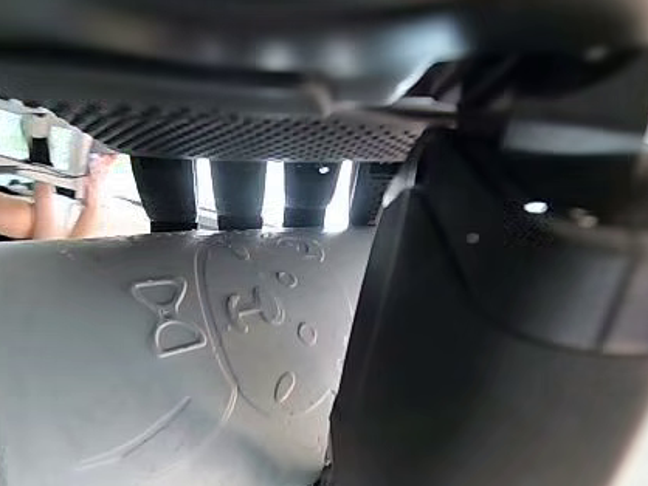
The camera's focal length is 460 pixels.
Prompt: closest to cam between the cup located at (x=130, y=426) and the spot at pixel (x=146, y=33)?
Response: the spot at pixel (x=146, y=33)

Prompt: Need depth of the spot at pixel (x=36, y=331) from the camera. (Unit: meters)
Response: 0.076 m

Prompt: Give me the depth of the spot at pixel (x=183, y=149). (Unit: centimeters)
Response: 8.4 cm

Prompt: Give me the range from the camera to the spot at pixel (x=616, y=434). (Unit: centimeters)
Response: 5.4 cm

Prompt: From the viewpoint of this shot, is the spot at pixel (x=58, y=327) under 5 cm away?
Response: no

